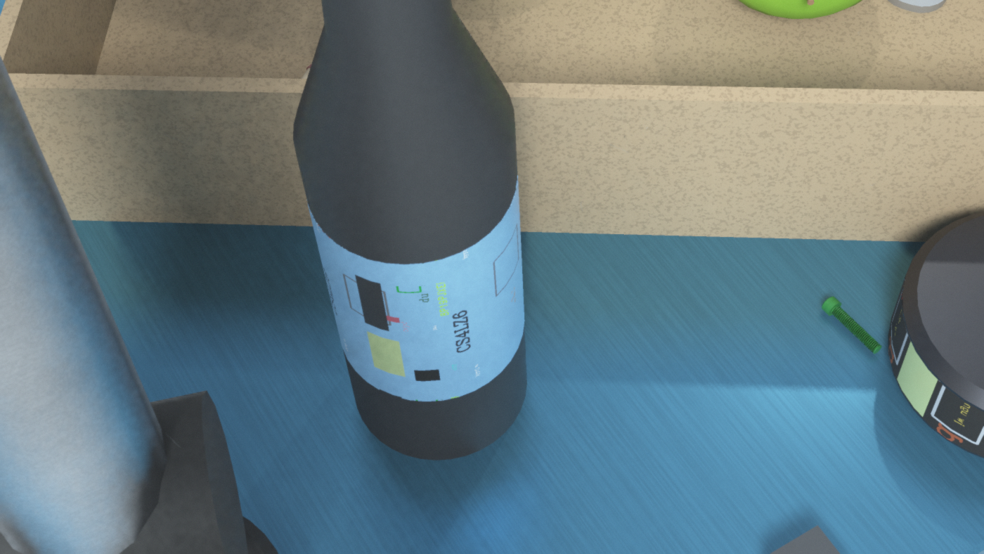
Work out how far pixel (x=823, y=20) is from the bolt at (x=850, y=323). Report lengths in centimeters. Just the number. 14.6
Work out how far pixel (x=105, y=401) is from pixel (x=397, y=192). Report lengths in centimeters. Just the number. 9.6
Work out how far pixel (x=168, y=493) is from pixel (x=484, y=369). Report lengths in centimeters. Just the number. 12.8
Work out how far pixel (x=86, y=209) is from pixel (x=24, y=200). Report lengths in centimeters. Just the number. 28.7
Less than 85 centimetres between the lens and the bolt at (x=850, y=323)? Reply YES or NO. YES.
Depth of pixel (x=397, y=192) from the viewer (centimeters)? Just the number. 37.9
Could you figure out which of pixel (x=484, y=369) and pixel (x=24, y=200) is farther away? pixel (x=484, y=369)
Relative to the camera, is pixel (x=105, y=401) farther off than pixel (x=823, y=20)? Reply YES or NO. NO.
